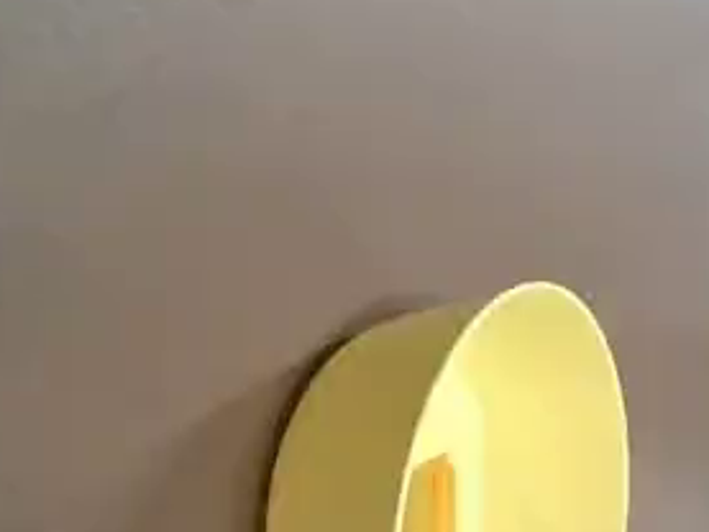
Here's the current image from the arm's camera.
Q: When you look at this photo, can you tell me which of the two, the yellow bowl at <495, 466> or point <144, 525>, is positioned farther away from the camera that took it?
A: The yellow bowl at <495, 466>
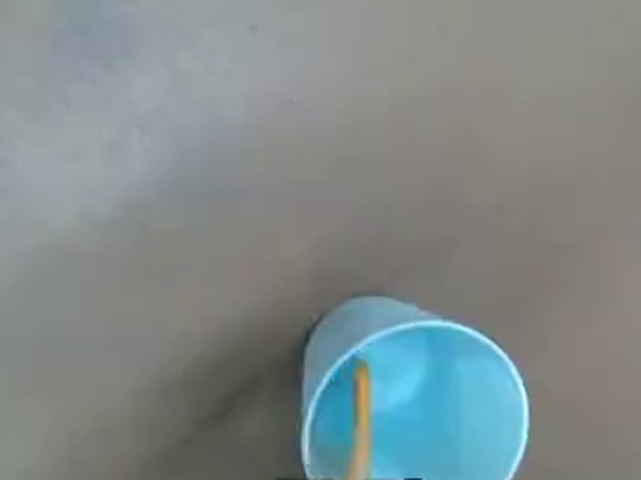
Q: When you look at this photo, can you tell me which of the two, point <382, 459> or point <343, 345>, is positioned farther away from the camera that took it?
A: Point <382, 459>
